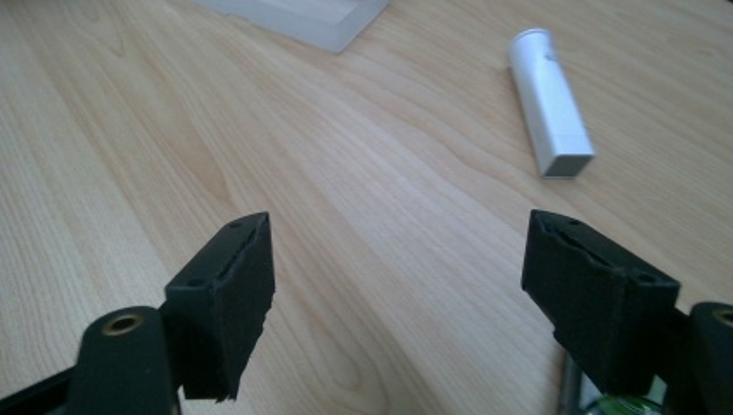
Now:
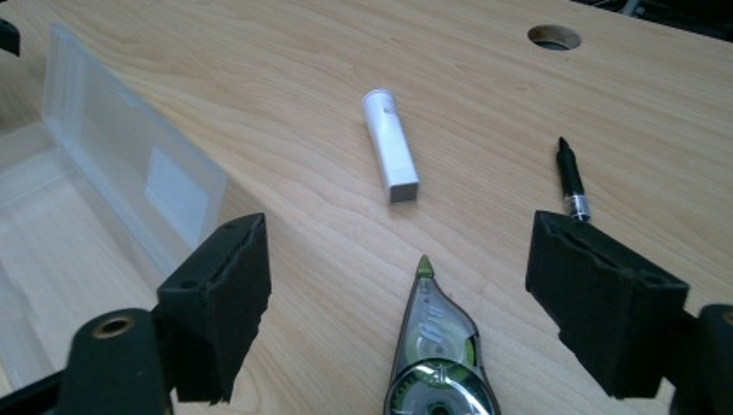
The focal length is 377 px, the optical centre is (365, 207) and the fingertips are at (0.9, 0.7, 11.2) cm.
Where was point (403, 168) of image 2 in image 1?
[571, 134]
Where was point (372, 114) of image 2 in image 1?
[526, 60]
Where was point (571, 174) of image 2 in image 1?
out of view
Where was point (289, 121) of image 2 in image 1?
[409, 56]
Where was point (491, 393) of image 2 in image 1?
out of view
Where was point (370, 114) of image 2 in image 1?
[523, 60]
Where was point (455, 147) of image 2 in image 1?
[620, 117]
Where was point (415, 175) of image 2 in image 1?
[588, 145]
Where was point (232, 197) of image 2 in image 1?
[344, 139]
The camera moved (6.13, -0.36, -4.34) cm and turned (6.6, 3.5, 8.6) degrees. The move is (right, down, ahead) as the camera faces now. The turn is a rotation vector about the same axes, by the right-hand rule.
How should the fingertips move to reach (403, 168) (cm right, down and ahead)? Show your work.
Same point in image 1: (571, 134)
Lens distortion: small
Without the rotation = (571, 134) rotated by (-6.6, -3.5, -8.6) degrees = (529, 153)
Shift in x = 529 - 403 = 126 px
Pixels from centre = 529 - 365 = 164 px
Depth = (focal length · move right - pixels from centre · move ahead) / shift = (377 · 6.13 - 164 · (-4.34)) / 126 = (2311.01 - (-711.76)) / 126 = 3022.77 / 126 = 24.0 cm
Right of the camera = (x - centre x) · depth / focal length = (403 - 365) · 24.0 / 377 = 2.4 cm
Down from the camera = (y - centre y) · depth / focal length = (168 - 207) · 24.0 / 377 = -2.5 cm
From the fingertips = (right, down, depth) - fingertips = (2.4, -2.5, 24.0) - (0.9, 0.7, 11.2) = (1.5, -3.2, 12.8) cm
Would the fingertips close on that exact spot? no
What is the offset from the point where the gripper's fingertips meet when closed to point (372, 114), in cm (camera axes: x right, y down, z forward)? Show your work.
Same point in image 1: (526, 60)
Lens distortion: small
Without the rotation = (526, 60) rotated by (-6.6, -3.5, -8.6) degrees = (475, 91)
Shift in x = 475 - 372 = 103 px
Pixels from centre = 475 - 365 = 110 px
Depth = (focal length · move right - pixels from centre · move ahead) / shift = (377 · 6.13 - 110 · (-4.34)) / 103 = (2311.01 - (-477.4)) / 103 = 2788.41 / 103 = 27.1 cm
Right of the camera = (x - centre x) · depth / focal length = (372 - 365) · 27.1 / 377 = 0.5 cm
Down from the camera = (y - centre y) · depth / focal length = (114 - 207) · 27.1 / 377 = -6.7 cm
From the fingertips = (right, down, depth) - fingertips = (0.5, -6.7, 27.1) - (0.9, 0.7, 11.2) = (-0.4, -7.4, 15.9) cm
Would the fingertips close on that exact spot? no
